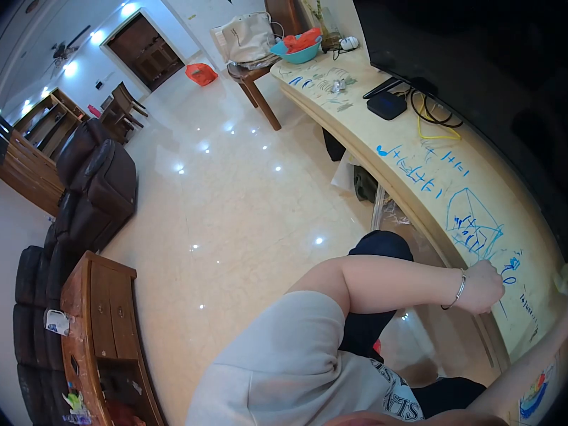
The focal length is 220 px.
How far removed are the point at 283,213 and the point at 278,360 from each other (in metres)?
0.931

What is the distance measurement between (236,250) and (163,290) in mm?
572

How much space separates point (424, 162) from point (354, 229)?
0.497 m

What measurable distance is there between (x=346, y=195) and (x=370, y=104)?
0.487m

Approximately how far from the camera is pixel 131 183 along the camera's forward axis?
1.706 metres

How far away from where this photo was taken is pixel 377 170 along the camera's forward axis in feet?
1.922

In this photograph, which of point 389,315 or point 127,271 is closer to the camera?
point 389,315

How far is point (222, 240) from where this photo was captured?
112.9 cm

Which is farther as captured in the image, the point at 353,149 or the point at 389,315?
the point at 353,149

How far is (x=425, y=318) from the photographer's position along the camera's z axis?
59.9 centimetres

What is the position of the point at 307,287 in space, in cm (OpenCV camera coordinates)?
(3.1, 9.9, 27.8)

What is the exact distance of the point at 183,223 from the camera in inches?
51.62

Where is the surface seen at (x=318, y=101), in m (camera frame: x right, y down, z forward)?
(0.122, -0.381, 0.668)

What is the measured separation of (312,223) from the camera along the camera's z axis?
3.222 ft

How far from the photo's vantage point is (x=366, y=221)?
88.5cm

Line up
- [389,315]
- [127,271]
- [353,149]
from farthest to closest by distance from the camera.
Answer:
[127,271] > [353,149] > [389,315]

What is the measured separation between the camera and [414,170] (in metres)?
0.435

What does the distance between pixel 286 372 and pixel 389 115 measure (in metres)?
0.623

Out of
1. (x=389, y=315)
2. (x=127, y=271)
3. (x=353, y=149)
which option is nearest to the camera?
(x=389, y=315)

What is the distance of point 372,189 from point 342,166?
0.566 feet

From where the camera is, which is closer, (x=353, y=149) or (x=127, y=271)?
(x=353, y=149)

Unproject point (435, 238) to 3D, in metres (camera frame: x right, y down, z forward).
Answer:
(0.372, 0.059, 0.436)

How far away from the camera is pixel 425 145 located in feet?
1.458
